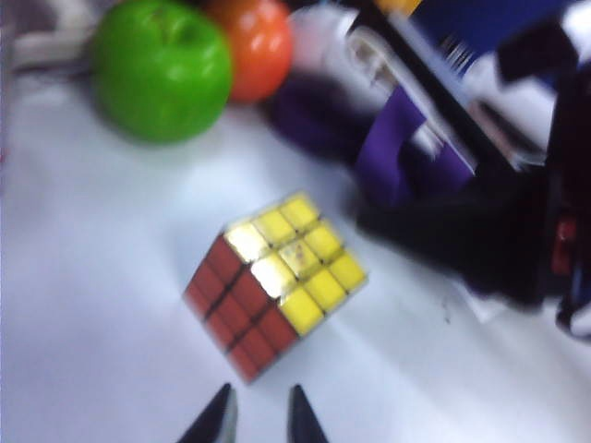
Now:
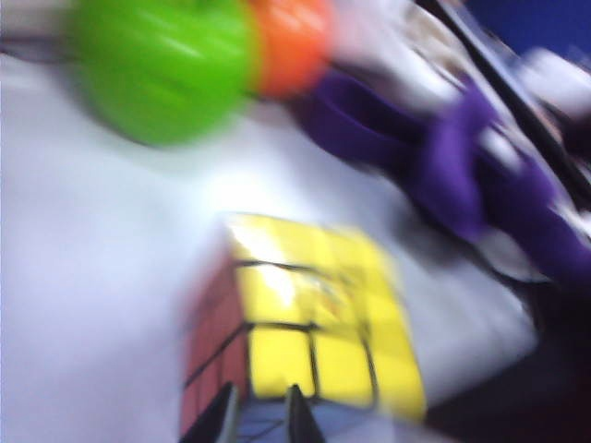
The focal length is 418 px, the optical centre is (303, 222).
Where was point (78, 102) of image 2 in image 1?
[96, 113]
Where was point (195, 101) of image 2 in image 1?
[182, 110]
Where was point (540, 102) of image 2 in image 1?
[476, 100]
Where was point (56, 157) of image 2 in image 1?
[84, 153]
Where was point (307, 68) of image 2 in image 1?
[271, 80]
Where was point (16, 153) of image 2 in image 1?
[56, 151]
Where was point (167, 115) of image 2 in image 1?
[162, 121]
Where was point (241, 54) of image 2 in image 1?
[215, 76]
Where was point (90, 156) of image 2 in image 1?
[107, 152]
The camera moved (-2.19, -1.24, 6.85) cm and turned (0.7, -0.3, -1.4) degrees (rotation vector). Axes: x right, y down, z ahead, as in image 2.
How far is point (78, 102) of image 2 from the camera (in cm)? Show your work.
In image 1: (96, 113)
Lens distortion: small
Corrected for the turn = (96, 113) rotated by (-0.7, 0.3, 1.4) degrees = (102, 114)
Parallax in x = 102 - 78 = 24 px
Pixels from centre = 102 - 303 = -201 px
Depth = (focal length * move right - pixels from centre * move ahead) / parallax = (418 * (-2.19) - (-201) * 6.85) / 24 = (-915.42 - (-1376.85)) / 24 = 461.43 / 24 = 19.2 cm
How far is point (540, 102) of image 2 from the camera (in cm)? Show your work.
In image 1: (476, 100)
Lens distortion: small
Corrected for the turn = (476, 100) rotated by (-0.7, 0.3, 1.4) degrees = (481, 110)
Parallax in x = 481 - 540 = -59 px
Pixels from centre = 481 - 303 = 178 px
Depth = (focal length * move right - pixels from centre * move ahead) / parallax = (418 * (-2.19) - 178 * 6.85) / (-59) = (-915.42 - 1219.3) / (-59) = -2134.72 / (-59) = 36.2 cm
